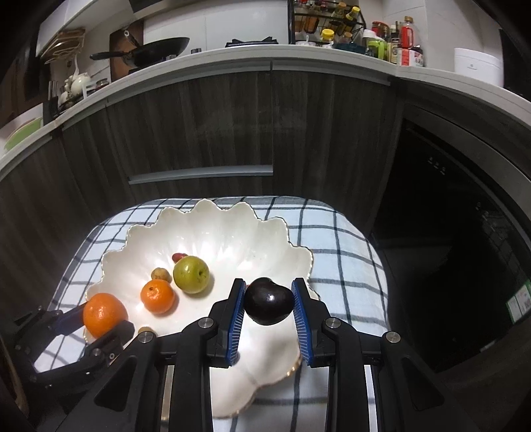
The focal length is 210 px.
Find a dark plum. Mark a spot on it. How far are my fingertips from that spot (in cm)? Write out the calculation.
Where the fingertips would meet: at (270, 285), depth ~ 12.9 cm
Dark plum: at (269, 300), depth ~ 10.4 cm
Ahead = object depth - fingertip depth = 10.4 - 12.9 = -2.5 cm
Right of the fingertips ~ -0.1 cm
Down from the fingertips ~ 0.1 cm
Distance = sqrt(ahead**2 + right**2 + down**2) = sqrt((-2.5)**2 + (-0.1)**2 + 0.1**2) = 2.5 cm
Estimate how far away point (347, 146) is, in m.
0.58
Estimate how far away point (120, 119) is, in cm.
50.1
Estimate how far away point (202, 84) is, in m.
0.46
